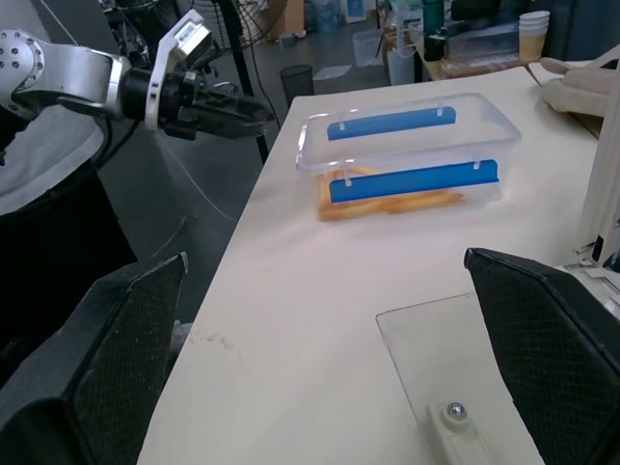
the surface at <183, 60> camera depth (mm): 377
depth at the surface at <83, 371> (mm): 57
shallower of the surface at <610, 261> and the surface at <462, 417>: surface at <462, 417>
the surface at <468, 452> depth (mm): 192
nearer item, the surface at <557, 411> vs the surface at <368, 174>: surface at <557, 411>
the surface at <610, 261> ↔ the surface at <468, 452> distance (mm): 149
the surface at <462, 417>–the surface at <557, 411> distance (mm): 148
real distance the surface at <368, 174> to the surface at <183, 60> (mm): 201
